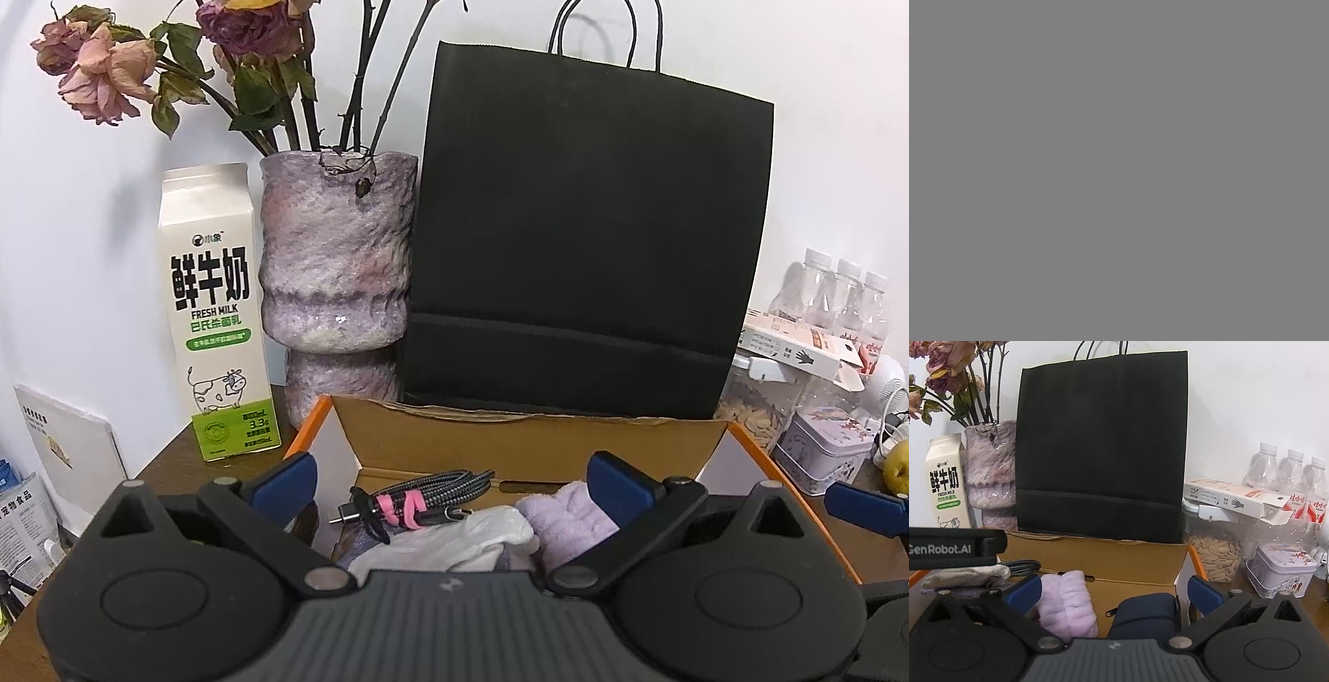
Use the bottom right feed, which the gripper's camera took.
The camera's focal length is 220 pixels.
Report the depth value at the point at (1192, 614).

21.2 cm

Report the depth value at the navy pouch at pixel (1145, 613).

20.9 cm

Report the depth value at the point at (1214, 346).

29.4 cm

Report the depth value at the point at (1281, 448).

32.5 cm

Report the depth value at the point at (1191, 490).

30.1 cm

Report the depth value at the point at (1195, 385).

32.9 cm

